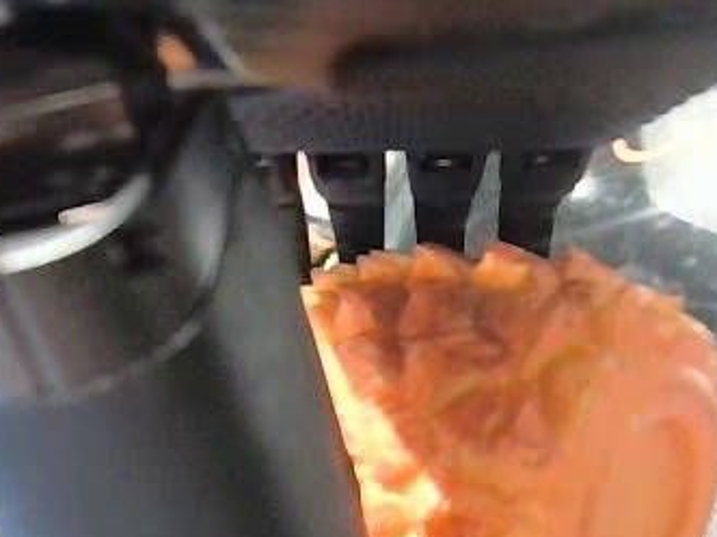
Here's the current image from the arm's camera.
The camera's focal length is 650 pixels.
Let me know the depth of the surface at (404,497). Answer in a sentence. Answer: Along the camera's viewing axis, the surface at (404,497) is 10.0 centimetres out.
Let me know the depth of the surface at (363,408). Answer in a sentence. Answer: Along the camera's viewing axis, the surface at (363,408) is 10.8 centimetres out.
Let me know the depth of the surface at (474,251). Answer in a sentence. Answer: Along the camera's viewing axis, the surface at (474,251) is 14.2 centimetres out.
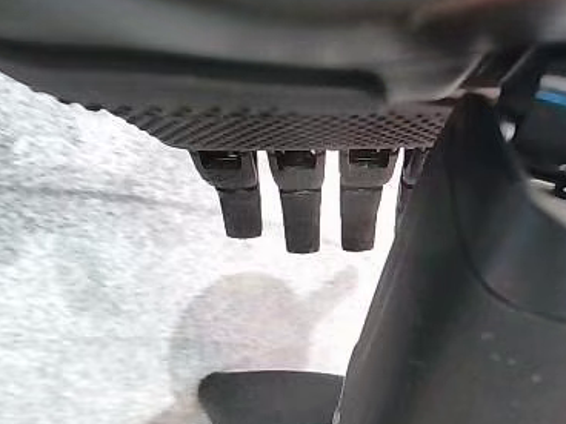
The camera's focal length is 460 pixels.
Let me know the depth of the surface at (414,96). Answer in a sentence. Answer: Along the camera's viewing axis, the surface at (414,96) is 6.6 centimetres out.
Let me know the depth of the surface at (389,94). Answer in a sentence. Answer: Along the camera's viewing axis, the surface at (389,94) is 6.6 centimetres out.
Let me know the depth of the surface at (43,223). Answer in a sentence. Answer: Along the camera's viewing axis, the surface at (43,223) is 49.5 centimetres out.
